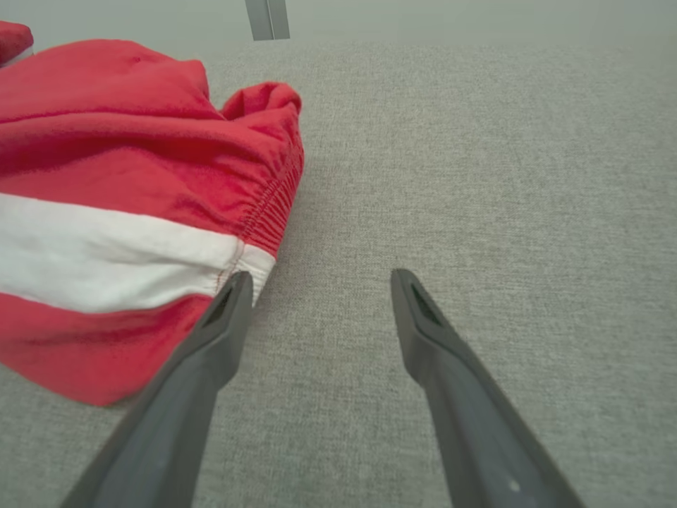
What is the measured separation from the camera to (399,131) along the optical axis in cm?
21.3

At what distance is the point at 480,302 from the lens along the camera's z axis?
0.14 m

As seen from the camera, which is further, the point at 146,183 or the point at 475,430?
the point at 146,183

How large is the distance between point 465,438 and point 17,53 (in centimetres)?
55.6

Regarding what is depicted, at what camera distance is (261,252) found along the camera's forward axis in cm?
12.6

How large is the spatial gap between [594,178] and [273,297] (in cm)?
17.0

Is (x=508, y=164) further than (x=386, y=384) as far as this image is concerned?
Yes

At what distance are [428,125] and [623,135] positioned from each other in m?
0.11

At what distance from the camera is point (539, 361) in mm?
130

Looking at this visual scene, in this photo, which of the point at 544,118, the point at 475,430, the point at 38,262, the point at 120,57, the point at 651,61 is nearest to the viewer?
the point at 475,430

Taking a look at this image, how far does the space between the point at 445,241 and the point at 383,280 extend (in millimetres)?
35

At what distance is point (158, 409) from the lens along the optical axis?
0.06 m

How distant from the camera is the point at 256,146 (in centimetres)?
12.7

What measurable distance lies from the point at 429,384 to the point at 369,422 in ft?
0.16

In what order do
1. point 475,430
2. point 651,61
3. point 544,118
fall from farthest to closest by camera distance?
point 651,61 > point 544,118 > point 475,430

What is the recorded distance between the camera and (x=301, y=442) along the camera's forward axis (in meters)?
0.12

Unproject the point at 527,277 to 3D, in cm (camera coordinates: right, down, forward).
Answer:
(7.7, 1.0, 15.0)

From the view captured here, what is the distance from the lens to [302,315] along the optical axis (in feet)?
0.47

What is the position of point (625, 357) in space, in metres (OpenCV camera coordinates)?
(0.102, 0.037, 0.129)

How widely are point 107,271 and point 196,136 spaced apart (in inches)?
2.23

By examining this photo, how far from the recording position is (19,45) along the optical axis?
355 mm

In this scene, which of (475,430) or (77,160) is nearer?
(475,430)

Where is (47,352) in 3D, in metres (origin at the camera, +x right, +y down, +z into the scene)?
(-0.108, 0.037, 0.119)
